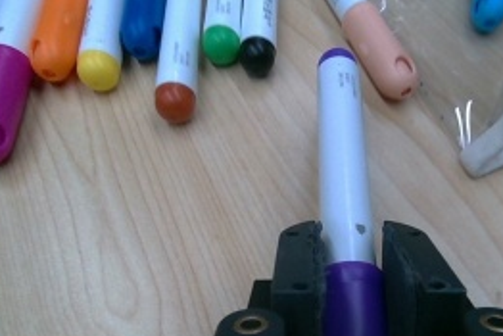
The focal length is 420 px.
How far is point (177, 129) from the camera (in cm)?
16.1
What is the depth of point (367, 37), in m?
0.176
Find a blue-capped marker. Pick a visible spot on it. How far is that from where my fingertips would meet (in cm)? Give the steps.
Where the fingertips would meet: pixel (349, 251), depth ≈ 11.2 cm
Blue-capped marker: pixel (143, 18), depth ≈ 16.8 cm
Forward = object depth - fingertip depth = 16.8 - 11.2 = 5.6 cm
Right of the fingertips ≈ -7.9 cm
Down from the fingertips ≈ -9.1 cm
Total distance = √(forward² + right² + down²) = √(5.6² + (-7.9)² + (-9.1)²) = 13.3 cm
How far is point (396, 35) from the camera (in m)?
0.193
